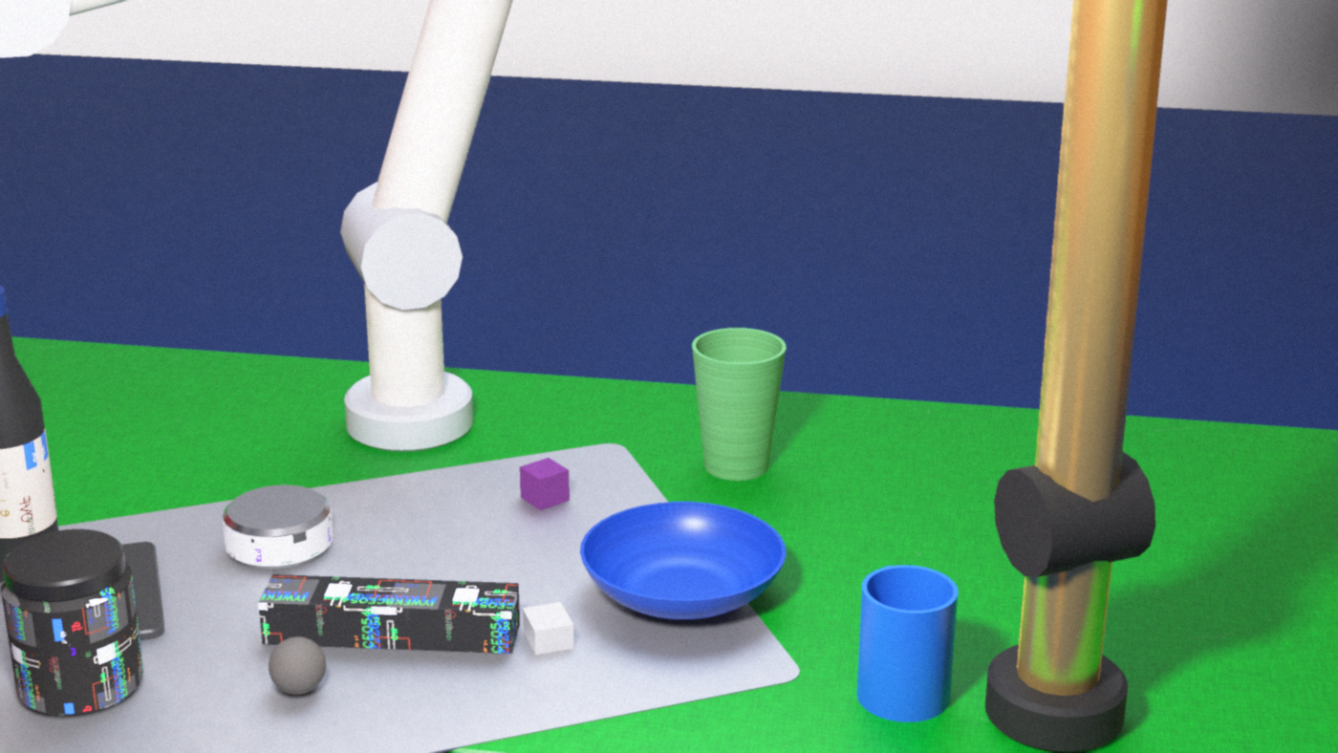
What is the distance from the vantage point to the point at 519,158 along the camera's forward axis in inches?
206.67

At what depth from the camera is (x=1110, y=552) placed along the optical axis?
126.6 centimetres

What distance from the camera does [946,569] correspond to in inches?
60.66

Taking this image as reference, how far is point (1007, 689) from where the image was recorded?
4.322 feet

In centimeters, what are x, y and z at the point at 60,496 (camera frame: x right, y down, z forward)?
(-51.5, 10.2, 164.8)

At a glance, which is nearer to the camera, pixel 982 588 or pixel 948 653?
pixel 948 653

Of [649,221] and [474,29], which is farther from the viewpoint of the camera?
[649,221]

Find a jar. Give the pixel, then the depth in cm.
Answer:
(72, 622), 130.7 cm

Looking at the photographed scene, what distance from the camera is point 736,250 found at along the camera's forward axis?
15.045 ft

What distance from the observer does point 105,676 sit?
4.378ft

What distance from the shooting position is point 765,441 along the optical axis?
167.4cm

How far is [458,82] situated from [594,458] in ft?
1.142

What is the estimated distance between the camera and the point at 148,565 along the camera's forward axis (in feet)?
4.987

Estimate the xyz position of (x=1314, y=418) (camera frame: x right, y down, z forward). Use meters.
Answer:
(1.240, 0.080, 3.738)

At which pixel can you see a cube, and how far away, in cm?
(544, 484), 161.8 cm

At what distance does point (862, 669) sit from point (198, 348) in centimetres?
290.8

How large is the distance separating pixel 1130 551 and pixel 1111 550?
1.7cm

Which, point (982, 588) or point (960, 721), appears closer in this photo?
point (960, 721)

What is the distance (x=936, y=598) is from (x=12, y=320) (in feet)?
10.598
